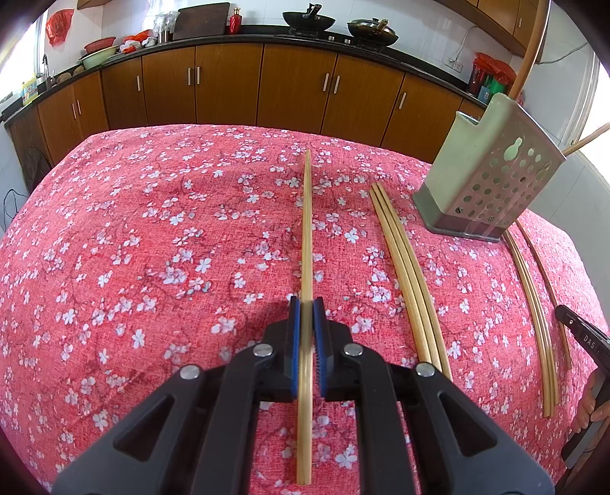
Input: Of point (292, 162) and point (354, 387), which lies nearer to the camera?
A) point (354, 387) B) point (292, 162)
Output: A
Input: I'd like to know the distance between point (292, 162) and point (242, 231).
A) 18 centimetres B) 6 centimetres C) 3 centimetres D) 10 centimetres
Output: D
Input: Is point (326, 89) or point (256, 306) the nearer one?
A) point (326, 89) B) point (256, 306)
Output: B
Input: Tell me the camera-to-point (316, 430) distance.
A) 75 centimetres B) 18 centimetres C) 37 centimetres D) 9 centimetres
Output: D
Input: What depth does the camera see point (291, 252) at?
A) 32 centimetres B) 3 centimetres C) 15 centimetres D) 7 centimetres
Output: C
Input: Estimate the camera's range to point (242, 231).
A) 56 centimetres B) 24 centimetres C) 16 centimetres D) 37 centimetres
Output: C
